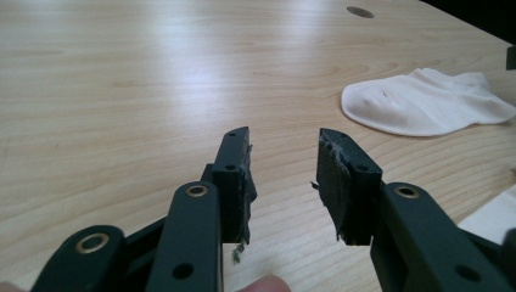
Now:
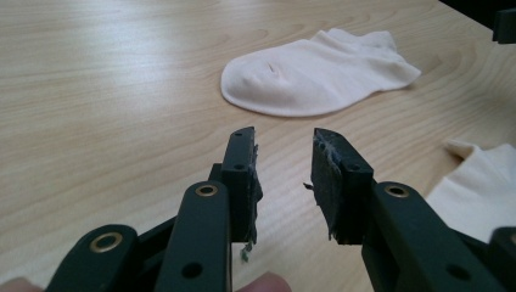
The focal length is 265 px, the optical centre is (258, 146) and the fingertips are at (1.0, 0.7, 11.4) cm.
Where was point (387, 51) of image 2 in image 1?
[481, 90]
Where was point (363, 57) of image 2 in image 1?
[457, 94]
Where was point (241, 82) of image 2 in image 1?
[362, 102]
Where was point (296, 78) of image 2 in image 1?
[406, 104]
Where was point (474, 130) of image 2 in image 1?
out of view
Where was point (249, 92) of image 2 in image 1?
[369, 111]
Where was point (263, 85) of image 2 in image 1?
[381, 107]
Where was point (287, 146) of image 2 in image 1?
[398, 159]
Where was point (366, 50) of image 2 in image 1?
[460, 88]
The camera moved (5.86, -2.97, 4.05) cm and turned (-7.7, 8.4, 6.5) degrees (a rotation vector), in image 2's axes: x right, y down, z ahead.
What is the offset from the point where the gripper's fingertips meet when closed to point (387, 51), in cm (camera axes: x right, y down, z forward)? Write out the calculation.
Match in image 1: (481, 90)
Lens distortion: small
With the camera's turn undone = (481, 90) rotated by (7.7, -8.4, -6.5) degrees = (420, 38)
Disparity in x = 420 - 387 = 33 px
Pixels from centre = 420 - 258 = 162 px
Depth = (focal length · move right - pixels from centre · move ahead) / disparity = (265 · 5.86 - 162 · 4.05) / 33 = (1552.9 - 656.1) / 33 = 896.8 / 33 = 27.2 cm
Right of the camera ≈ 13.4 cm
Down from the camera ≈ -9.8 cm
From the fingertips = (right, down, depth) - fingertips = (13.4, -9.8, 27.2) - (1.0, 0.7, 11.4) = (12.4, -10.5, 15.8) cm
Between the fingers? no
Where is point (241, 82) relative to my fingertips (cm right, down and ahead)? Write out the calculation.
Match in image 1: (362, 102)
Lens distortion: small
With the camera's turn undone = (362, 102) rotated by (7.7, -8.4, -6.5) degrees = (315, 58)
Disparity in x = 315 - 241 = 74 px
Pixels from centre = 315 - 258 = 57 px
Depth = (focal length · move right - pixels from centre · move ahead) / disparity = (265 · 5.86 - 57 · 4.05) / 74 = (1552.9 - 230.85) / 74 = 1322.05 / 74 = 17.9 cm
Right of the camera = (x - centre x) · depth / focal length = (241 - 258) · 17.9 / 265 = -1.1 cm
Down from the camera = (y - centre y) · depth / focal length = (82 - 146) · 17.9 / 265 = -4.3 cm
From the fingertips = (right, down, depth) - fingertips = (-1.1, -4.3, 17.9) - (1.0, 0.7, 11.4) = (-2.1, -5.0, 6.5) cm
Between the fingers? no
